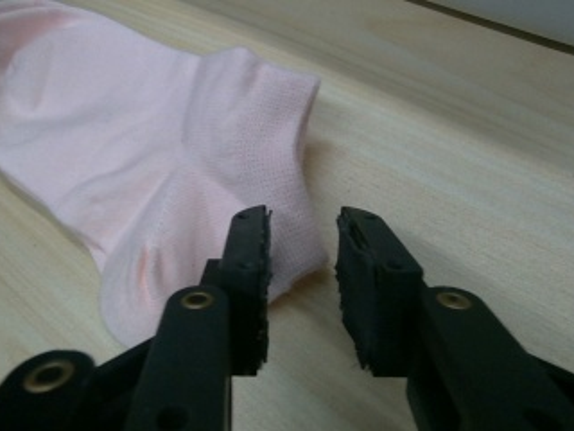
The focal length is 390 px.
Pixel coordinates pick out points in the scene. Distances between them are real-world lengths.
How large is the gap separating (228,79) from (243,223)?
0.182ft

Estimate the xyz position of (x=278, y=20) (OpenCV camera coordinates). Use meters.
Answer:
(-0.004, -0.083, 0.166)

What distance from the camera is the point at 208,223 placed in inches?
4.73

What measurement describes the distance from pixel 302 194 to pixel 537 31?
0.101 m

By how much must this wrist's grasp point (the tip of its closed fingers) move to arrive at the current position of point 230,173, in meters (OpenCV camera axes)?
(-0.021, -0.019, 0.005)

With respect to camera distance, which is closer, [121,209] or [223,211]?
[223,211]

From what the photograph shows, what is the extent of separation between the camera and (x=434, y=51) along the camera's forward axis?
5.74 inches

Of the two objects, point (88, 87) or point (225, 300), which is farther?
point (88, 87)

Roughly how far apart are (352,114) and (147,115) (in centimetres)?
8.4

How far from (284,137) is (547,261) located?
0.084 metres

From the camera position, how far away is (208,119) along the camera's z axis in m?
0.126

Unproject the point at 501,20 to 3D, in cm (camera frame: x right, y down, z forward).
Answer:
(7.5, -6.8, 13.9)

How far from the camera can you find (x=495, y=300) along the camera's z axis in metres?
0.113

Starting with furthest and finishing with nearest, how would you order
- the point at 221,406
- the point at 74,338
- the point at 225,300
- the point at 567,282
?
the point at 74,338, the point at 567,282, the point at 225,300, the point at 221,406

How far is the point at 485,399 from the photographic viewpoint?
4.9cm

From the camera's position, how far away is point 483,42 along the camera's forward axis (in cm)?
14.3

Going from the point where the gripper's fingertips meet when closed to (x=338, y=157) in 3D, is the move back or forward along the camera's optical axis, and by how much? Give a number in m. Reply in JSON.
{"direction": "forward", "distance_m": 0.025}

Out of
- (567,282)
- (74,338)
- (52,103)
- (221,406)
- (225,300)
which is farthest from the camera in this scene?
(52,103)

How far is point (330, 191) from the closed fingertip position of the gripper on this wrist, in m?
0.028

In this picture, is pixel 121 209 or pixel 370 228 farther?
pixel 121 209

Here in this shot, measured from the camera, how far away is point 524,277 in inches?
4.48

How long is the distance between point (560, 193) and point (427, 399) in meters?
0.088

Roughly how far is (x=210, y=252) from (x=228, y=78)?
5.5 cm

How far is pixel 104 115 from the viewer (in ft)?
0.543

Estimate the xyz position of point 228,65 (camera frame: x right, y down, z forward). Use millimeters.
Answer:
(-19, -48, 125)

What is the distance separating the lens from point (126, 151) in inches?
6.12

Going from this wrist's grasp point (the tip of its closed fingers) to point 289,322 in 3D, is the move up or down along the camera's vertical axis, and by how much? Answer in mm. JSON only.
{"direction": "down", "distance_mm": 27}
